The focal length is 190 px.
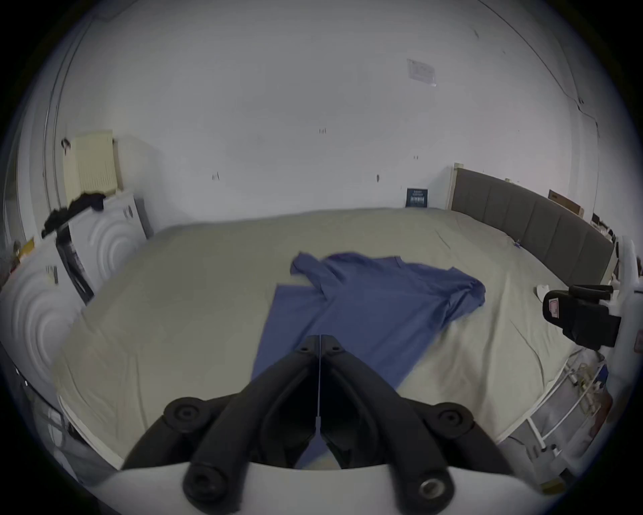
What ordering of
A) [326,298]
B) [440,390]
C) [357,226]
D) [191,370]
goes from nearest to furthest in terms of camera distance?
[440,390] → [191,370] → [326,298] → [357,226]

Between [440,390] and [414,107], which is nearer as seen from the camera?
[440,390]

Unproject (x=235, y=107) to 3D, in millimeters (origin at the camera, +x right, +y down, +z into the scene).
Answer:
(-485, -846, 769)

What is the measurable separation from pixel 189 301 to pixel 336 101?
115.8 centimetres

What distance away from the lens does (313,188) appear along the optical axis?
3.506 ft

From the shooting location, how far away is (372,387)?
61 mm

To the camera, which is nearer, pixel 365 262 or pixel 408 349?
pixel 408 349

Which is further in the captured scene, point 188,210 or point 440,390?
point 188,210

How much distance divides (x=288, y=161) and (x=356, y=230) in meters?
0.579

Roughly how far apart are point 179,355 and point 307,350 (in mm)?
380

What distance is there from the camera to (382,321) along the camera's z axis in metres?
0.368

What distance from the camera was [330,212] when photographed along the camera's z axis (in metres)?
1.017

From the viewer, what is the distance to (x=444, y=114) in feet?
2.840

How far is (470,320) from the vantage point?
1.147ft

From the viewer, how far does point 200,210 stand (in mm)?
1035

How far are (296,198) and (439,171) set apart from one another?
1003 mm

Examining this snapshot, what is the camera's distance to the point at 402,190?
113.8 centimetres

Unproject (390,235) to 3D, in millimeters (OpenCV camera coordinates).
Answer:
(283, -95, 747)

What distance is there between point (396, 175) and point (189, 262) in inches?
47.85

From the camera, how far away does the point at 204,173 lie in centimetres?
93.0

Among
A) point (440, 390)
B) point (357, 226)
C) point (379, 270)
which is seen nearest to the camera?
point (440, 390)

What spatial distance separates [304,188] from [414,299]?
88.6cm

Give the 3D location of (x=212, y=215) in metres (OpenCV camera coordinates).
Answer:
(-0.693, -0.275, 1.062)
